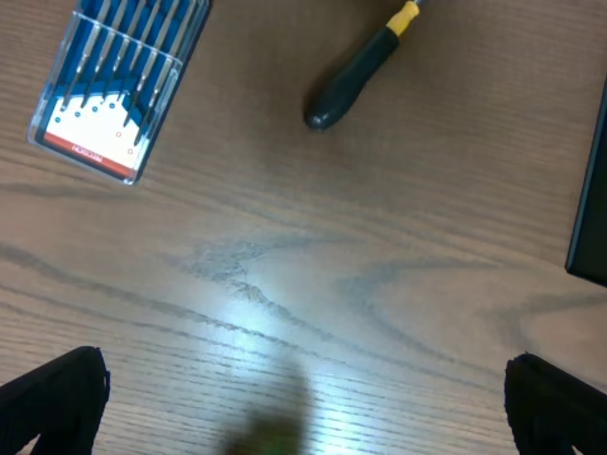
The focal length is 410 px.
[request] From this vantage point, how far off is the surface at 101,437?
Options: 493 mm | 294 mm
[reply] 294 mm
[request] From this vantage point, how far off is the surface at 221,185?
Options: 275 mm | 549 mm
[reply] 275 mm
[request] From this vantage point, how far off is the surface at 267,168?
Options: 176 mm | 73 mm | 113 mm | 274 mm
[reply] 274 mm
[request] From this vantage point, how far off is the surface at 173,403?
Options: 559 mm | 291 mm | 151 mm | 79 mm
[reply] 291 mm
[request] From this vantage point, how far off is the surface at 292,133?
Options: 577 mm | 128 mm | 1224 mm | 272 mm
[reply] 272 mm
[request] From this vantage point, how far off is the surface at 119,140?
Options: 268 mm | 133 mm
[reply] 268 mm
